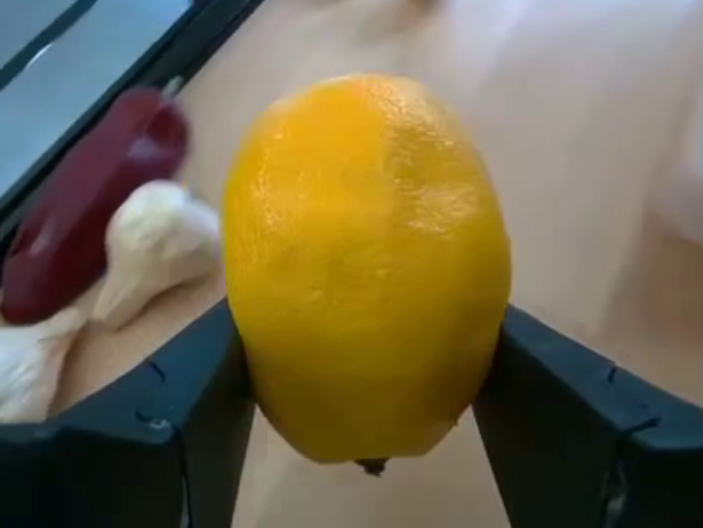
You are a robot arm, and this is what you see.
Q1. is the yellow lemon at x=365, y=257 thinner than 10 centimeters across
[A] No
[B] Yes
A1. [B]

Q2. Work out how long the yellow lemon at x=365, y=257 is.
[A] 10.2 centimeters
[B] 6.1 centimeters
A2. [B]

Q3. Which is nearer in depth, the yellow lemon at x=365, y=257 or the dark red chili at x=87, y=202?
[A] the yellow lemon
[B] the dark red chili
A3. [A]

